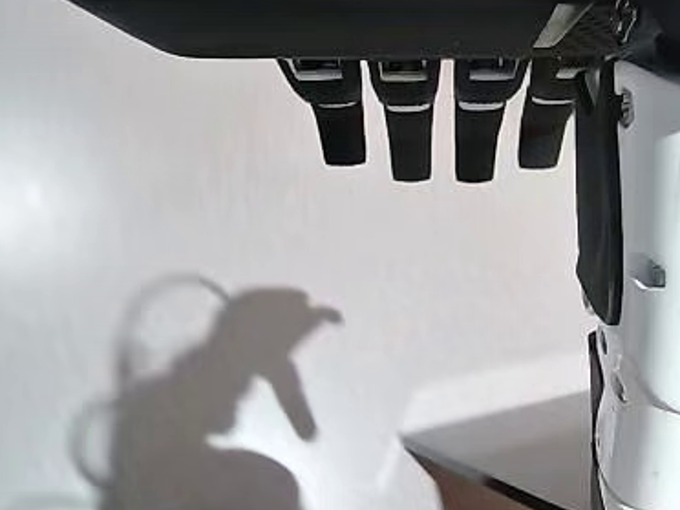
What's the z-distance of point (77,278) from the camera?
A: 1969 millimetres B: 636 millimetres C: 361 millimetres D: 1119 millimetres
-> B
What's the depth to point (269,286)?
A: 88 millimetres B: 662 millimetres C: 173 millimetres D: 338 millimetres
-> B
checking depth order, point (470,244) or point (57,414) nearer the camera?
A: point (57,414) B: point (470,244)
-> A
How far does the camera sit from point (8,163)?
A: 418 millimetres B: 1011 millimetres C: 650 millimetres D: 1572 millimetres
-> C
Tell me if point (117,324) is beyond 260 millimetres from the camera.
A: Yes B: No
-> A
